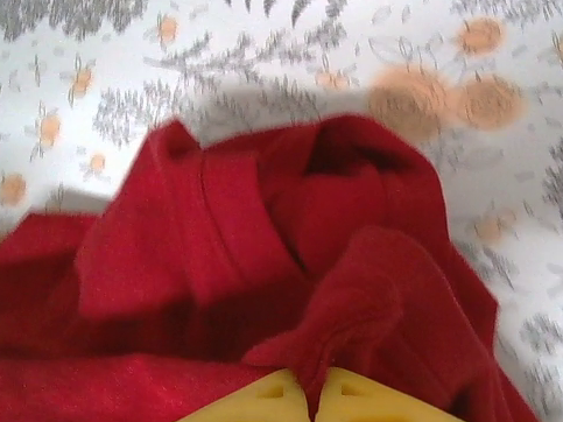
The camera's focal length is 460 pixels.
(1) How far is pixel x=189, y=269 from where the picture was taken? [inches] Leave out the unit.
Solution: 7.5
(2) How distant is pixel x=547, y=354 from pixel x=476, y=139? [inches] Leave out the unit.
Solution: 4.4
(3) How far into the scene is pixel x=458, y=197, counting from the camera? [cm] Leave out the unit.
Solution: 22.8
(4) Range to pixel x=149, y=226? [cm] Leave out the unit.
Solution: 20.1
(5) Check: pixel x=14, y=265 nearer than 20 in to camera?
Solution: Yes.
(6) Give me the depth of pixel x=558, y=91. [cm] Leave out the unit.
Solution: 22.7
